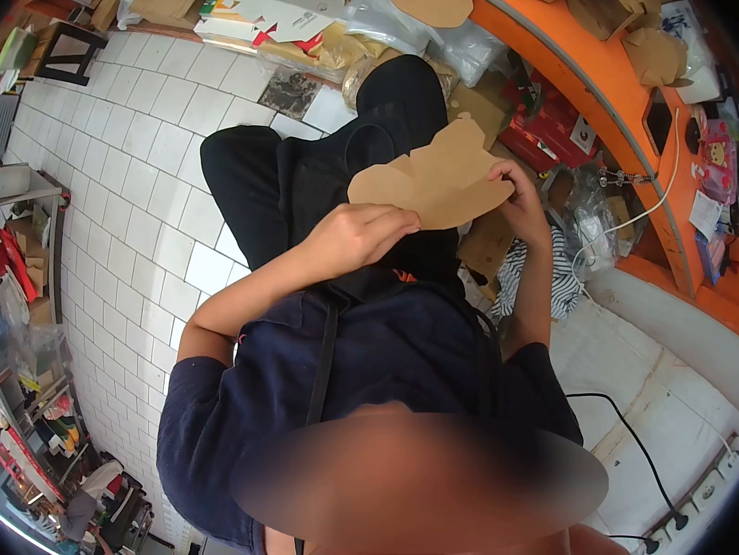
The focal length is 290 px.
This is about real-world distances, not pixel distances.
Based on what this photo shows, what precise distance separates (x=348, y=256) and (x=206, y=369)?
0.18m

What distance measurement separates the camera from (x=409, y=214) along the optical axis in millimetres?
263

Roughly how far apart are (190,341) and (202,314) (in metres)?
0.04

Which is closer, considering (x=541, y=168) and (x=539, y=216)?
(x=539, y=216)

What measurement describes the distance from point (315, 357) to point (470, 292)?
107.6 centimetres

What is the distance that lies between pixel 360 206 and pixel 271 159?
377 millimetres

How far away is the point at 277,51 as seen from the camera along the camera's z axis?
0.62m

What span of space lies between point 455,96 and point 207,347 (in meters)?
0.85

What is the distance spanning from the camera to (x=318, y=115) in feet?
3.06

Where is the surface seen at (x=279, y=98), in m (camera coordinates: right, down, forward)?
(-0.344, -0.693, 0.904)

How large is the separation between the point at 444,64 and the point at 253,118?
717 mm

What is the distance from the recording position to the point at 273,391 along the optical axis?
0.21m

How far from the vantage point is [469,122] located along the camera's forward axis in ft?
1.16

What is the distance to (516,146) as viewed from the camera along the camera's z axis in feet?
2.31

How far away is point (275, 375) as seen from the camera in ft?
0.73

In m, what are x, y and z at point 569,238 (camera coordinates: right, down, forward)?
(0.618, -0.116, 0.713)

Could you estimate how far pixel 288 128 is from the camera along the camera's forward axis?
916 millimetres

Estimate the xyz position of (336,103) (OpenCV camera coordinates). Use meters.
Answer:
(-0.116, -0.648, 0.917)

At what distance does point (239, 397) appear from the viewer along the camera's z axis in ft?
0.67
